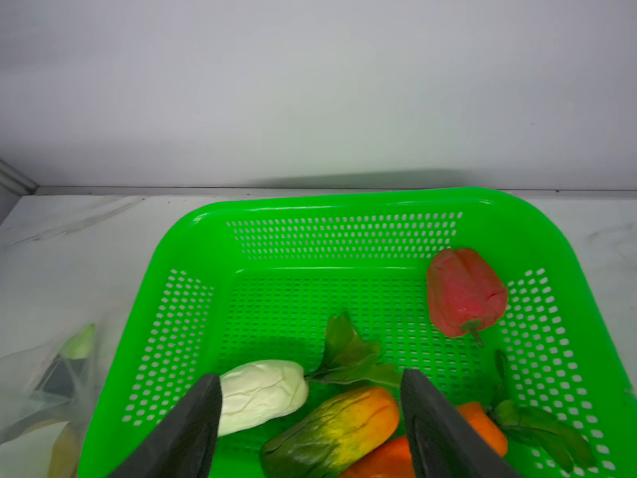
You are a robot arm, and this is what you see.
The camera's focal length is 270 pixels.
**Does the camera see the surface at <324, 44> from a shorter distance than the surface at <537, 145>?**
yes

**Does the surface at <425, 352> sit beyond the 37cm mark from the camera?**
no

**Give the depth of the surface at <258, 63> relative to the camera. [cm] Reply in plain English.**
The camera's distance to the surface at <258, 63> comes out to 26.7cm.

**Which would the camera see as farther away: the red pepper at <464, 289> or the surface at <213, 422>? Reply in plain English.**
Of the red pepper at <464, 289> and the surface at <213, 422>, the one with the larger depth is the red pepper at <464, 289>.

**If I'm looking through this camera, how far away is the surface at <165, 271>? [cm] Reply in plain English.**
The camera sees the surface at <165, 271> at a depth of 27.2cm.

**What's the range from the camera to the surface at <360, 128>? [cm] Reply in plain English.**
The surface at <360, 128> lies at roughly 31.5cm from the camera.

